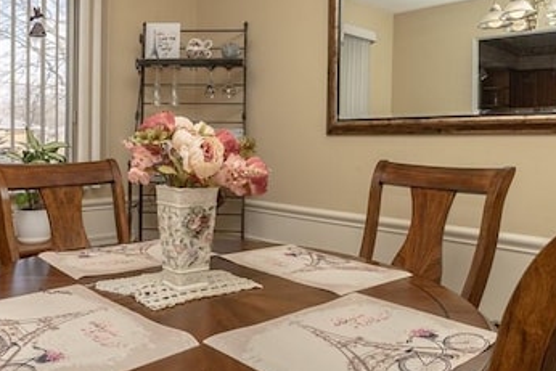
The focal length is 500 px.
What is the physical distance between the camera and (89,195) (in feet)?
9.00

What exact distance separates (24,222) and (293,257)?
4.43ft

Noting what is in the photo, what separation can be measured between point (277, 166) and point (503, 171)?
1.40 m

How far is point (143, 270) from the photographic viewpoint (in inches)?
52.5

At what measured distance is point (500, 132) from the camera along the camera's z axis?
202 centimetres

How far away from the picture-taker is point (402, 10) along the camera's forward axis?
2.26m

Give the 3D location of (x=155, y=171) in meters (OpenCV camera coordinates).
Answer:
(-0.29, -0.04, 1.16)

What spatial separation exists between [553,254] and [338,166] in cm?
209

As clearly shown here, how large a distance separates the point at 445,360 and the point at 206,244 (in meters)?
0.57

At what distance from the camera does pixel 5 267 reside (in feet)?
4.20

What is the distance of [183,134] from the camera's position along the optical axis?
111 cm

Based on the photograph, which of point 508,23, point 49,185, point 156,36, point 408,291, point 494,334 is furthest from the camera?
point 156,36

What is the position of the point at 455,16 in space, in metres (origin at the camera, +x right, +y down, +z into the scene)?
(0.71, -0.69, 2.10)

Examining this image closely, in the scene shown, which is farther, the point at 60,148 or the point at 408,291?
the point at 60,148

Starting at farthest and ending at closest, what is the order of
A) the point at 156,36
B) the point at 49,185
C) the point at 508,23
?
the point at 156,36, the point at 508,23, the point at 49,185

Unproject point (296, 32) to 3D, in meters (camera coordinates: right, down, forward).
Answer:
(0.09, -0.83, 2.68)

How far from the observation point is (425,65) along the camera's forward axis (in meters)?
2.20

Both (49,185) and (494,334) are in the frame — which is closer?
(494,334)

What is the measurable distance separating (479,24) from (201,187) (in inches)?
57.1

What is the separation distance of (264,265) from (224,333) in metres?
0.53

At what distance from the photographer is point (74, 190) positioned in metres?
1.70

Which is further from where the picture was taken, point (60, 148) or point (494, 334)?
point (60, 148)

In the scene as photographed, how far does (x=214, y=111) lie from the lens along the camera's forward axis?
310cm
